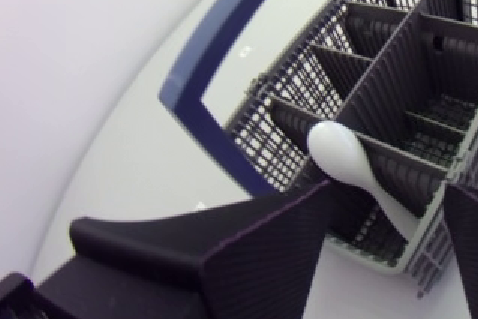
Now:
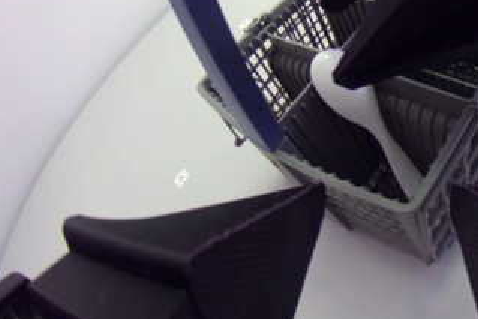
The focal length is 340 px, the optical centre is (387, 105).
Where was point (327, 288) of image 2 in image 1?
[327, 315]
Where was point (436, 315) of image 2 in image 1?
out of view
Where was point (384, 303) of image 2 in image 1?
out of view
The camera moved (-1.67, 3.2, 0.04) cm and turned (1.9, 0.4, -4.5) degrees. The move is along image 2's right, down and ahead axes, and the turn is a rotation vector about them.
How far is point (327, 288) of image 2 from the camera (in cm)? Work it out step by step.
In image 1: (327, 315)
Lens distortion: too large to triangulate
Depth ~ 20.7 cm
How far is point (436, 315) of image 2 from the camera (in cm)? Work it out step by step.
In image 1: out of view, so can't triangulate
Depth ~ 18.3 cm
